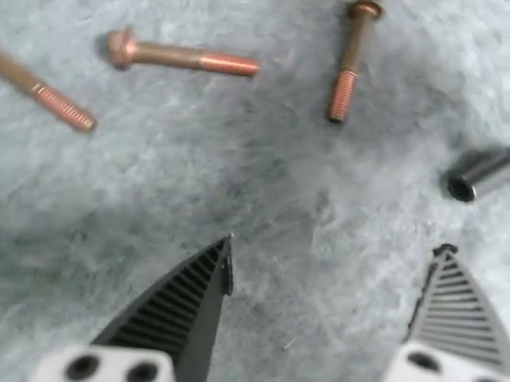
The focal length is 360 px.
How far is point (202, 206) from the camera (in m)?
0.18
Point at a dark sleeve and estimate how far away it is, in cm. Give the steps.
Location: (478, 174)
Opposite edges: (475, 162), (489, 191)
Size in the image = sqrt((489 - 475)^2 + (191 - 162)^2) = 32 px
Real size: about 1.7 cm
Depth = focal length * real size / size in the image = 360 * 1.7 / 32 = 19.1 cm
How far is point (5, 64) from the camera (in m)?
0.17
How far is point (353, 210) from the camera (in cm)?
19.3
